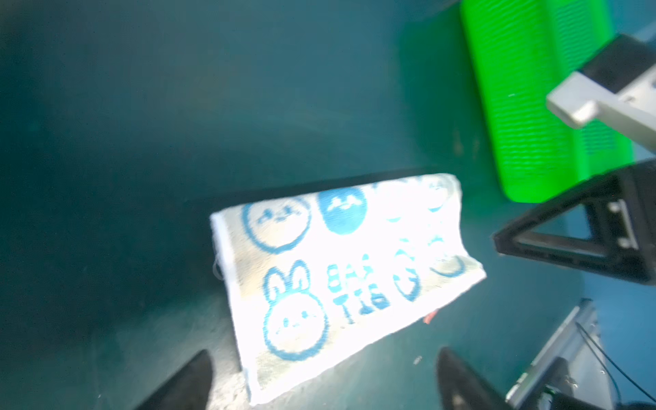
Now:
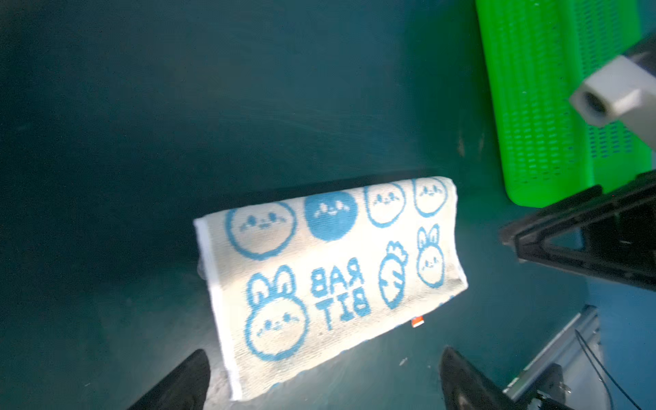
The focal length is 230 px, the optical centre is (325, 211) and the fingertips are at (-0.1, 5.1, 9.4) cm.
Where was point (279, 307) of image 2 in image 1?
[296, 303]
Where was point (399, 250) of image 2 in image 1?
[409, 245]
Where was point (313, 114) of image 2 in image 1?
[319, 114]
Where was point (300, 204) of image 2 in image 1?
[313, 198]
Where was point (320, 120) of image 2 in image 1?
[326, 119]
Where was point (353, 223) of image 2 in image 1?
[365, 218]
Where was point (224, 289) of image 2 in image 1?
[241, 284]
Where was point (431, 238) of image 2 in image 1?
[438, 233]
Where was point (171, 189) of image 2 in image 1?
[184, 187]
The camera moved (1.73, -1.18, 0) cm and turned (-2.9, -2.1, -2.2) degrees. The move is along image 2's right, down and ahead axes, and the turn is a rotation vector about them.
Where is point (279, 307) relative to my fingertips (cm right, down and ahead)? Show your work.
Same point in image 1: (296, 303)
Lens distortion: small
Without the rotation = (296, 303) rotated by (2.9, 2.1, 2.2) degrees = (302, 288)
Parallax in x = 302 - 279 = 23 px
Pixels from centre = 302 - 325 = -23 px
Depth = (focal length · move right - pixels from centre · move ahead) / parallax = (230 · 1.73 - (-23) · 0) / 23 = (397.9 - 0) / 23 = 397.9 / 23 = 17.3 cm
Right of the camera ≈ -3.5 cm
Down from the camera ≈ 6.7 cm
From the fingertips = (right, down, depth) - fingertips = (-3.5, 6.7, 17.3) - (-0.1, 5.1, 9.4) = (-3.4, 1.6, 7.9) cm
Between the fingers? no
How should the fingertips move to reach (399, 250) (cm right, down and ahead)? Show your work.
Same point in image 1: (409, 245)
Lens distortion: small
Without the rotation = (409, 245) rotated by (2.9, 2.1, 2.2) degrees = (417, 237)
Parallax in x = 417 - 399 = 18 px
Pixels from centre = 417 - 325 = 92 px
Depth = (focal length · move right - pixels from centre · move ahead) / parallax = (230 · 1.73 - 92 · 0) / 18 = (397.9 - 0) / 18 = 397.9 / 18 = 22.1 cm
Right of the camera ≈ 7.2 cm
Down from the camera ≈ 3.5 cm
From the fingertips = (right, down, depth) - fingertips = (7.2, 3.5, 22.1) - (-0.1, 5.1, 9.4) = (7.3, -1.6, 12.7) cm
Between the fingers? no
